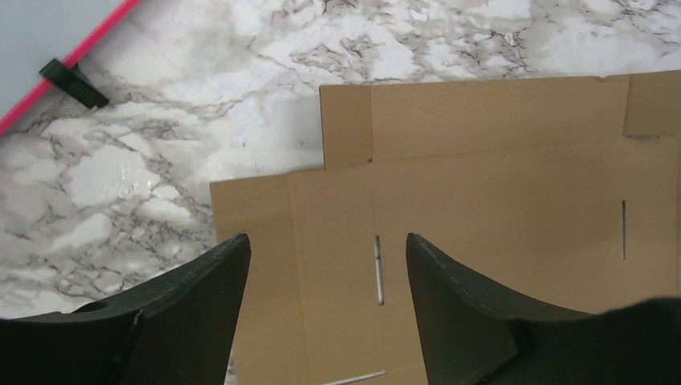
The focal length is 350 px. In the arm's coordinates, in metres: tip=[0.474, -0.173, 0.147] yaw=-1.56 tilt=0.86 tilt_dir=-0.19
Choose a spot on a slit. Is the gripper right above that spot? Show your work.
Slit: pixel (377, 241)
Where the gripper would land: (295, 215)
Offset right in the picture ≈ 0.068 m
Offset up in the picture ≈ -0.023 m
Picture right, in the arm's axes = (cos(yaw), sin(yaw)) = (cos(-1.56), sin(-1.56)) = (0.011, -1.000)
Picture up, in the arm's axes = (-sin(yaw), cos(yaw)) = (1.000, 0.011)
Move = offset right × picture right + offset up × picture up = 0.068 × (0.011, -1.000) + (-0.023) × (1.000, 0.011) = (-0.022, -0.068) m
New position = tip + move = (0.474, -0.173) + (-0.022, -0.068) = (0.452, -0.241) m
Distance to move = √((-0.022)² + (-0.068)²) = 0.071 m
Lined up (within 0.02 m)? 0.071 ≥ 0.02, so no
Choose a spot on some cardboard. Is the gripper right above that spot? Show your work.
Cardboard: pixel (502, 168)
Where the gripper would land: (295, 215)
Offset right in the picture ≈ 0.184 m
Offset up in the picture ≈ 0.039 m
Picture right, in the arm's axes = (cos(yaw), sin(yaw)) = (cos(-1.56), sin(-1.56)) = (0.011, -1.000)
Picture up, in the arm's axes = (-sin(yaw), cos(yaw)) = (1.000, 0.011)
Move = offset right × picture right + offset up × picture up = 0.184 × (0.011, -1.000) + 0.039 × (1.000, 0.011) = (0.041, -0.184) m
New position = tip + move = (0.474, -0.173) + (0.041, -0.184) = (0.515, -0.357) m
Distance to move = √(0.041² + (-0.184)²) = 0.189 m
Lined up (within 0.02 m)? 0.189 ≥ 0.02, so no
